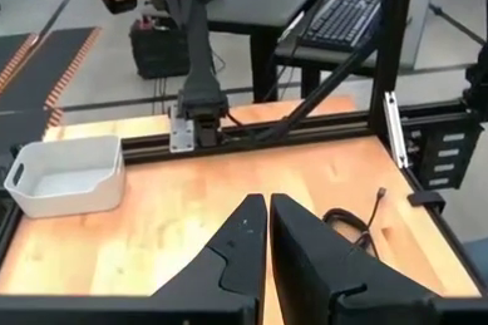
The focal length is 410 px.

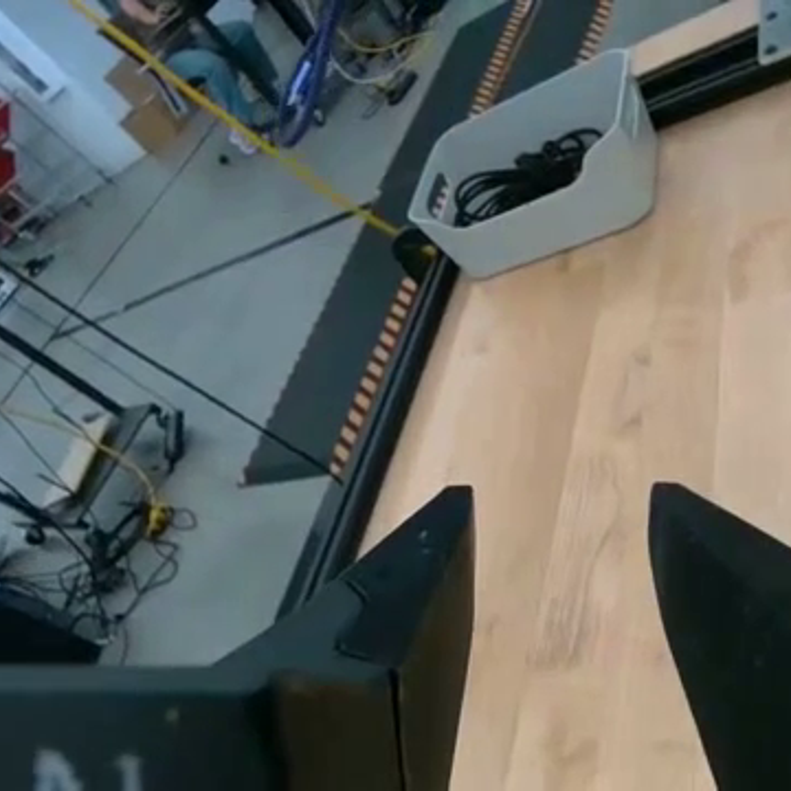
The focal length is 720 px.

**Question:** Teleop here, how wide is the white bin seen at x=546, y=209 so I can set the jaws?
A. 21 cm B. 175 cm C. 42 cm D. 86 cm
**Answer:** A

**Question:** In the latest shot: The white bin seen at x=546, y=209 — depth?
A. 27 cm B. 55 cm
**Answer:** B

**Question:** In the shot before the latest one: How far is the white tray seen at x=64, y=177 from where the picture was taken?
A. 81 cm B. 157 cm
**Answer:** A

